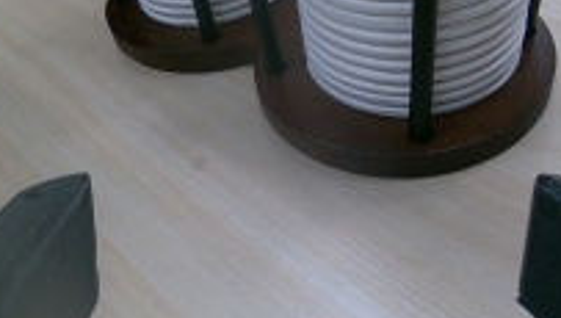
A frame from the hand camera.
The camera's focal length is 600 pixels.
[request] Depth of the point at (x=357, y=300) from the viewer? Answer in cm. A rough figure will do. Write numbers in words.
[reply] Seventeen centimetres.
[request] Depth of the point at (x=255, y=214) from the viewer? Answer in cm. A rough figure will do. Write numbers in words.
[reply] Twenty centimetres.
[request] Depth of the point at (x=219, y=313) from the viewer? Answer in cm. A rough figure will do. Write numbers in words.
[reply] Seventeen centimetres.
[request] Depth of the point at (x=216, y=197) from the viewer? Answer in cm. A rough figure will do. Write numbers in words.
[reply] Twenty centimetres.
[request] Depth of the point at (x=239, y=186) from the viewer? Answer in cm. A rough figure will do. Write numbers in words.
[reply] Twenty centimetres.
